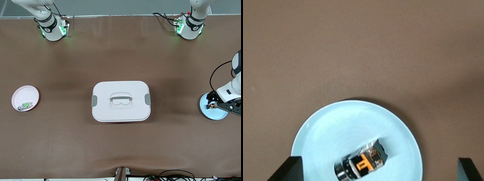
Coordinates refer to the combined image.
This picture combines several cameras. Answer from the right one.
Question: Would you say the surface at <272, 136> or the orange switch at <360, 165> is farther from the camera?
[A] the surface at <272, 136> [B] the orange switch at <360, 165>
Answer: A

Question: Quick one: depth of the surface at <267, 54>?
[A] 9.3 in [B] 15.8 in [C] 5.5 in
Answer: B

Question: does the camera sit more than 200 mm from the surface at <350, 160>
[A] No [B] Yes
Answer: B

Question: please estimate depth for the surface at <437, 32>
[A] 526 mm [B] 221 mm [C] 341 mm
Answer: C

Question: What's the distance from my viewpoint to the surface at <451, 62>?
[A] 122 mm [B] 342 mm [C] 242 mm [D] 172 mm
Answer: B

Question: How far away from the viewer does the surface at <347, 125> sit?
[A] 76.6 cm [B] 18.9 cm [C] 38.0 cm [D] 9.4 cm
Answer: C

